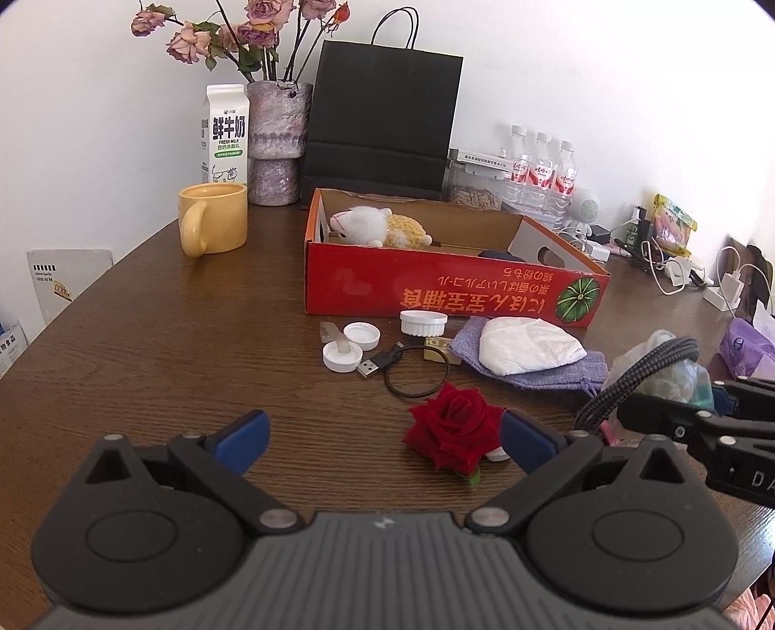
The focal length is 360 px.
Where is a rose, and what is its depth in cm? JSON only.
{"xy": [456, 432], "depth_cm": 19.8}
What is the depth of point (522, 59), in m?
0.58
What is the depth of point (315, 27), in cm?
53.0
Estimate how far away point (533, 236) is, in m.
0.50
